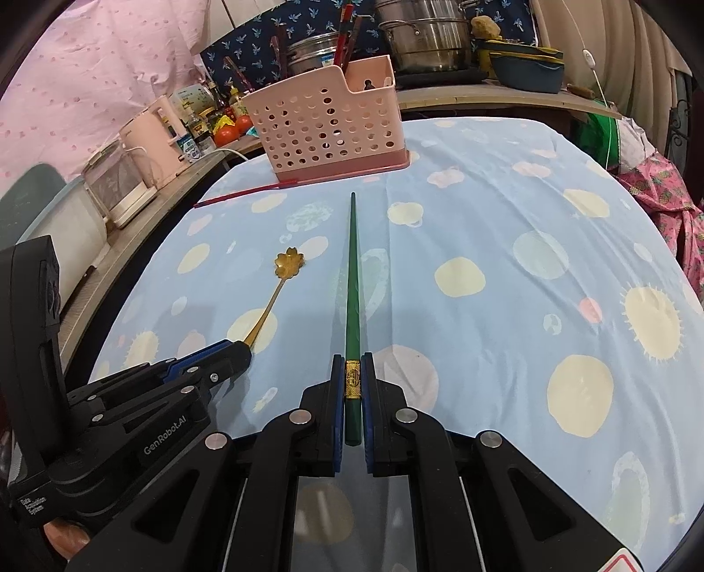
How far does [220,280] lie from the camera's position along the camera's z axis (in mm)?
247

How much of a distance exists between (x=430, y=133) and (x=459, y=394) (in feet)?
1.298

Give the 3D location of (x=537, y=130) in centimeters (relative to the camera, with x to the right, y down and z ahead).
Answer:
(31.6, -28.4, 32.3)

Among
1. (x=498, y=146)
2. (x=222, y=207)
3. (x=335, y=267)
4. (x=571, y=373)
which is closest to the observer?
(x=571, y=373)

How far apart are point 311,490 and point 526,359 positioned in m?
0.133

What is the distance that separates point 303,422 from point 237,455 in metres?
0.023

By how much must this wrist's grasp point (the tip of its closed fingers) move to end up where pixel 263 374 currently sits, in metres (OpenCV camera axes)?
(-0.060, 0.015, 0.037)

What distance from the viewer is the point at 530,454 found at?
9.4 cm

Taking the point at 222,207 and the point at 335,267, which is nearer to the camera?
the point at 335,267

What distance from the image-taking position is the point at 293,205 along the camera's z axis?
0.298 metres

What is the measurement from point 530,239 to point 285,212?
0.818 ft

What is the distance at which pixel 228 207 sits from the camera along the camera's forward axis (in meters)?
0.355

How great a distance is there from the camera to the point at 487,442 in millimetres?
63

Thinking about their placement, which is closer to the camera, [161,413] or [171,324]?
[161,413]

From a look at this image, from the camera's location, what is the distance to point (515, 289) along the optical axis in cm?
15.3

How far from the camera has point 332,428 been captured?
0.250 feet

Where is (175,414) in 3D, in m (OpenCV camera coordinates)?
(-0.066, 0.044, 0.078)

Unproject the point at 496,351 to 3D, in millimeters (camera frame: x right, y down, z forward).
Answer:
(78, 31, 133)

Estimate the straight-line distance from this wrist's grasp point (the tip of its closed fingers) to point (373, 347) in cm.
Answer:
3.1

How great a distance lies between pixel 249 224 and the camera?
30.2 centimetres

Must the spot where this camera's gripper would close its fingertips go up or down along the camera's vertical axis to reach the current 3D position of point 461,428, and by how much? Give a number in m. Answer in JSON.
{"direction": "down", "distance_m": 0.028}

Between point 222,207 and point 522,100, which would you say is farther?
point 522,100

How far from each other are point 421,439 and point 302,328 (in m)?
0.128

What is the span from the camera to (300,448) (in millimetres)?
69

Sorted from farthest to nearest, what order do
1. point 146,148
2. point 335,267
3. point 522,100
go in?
point 146,148, point 522,100, point 335,267

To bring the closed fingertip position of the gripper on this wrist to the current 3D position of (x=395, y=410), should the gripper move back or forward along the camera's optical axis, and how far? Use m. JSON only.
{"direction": "back", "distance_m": 0.045}

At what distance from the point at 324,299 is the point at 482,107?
626 mm
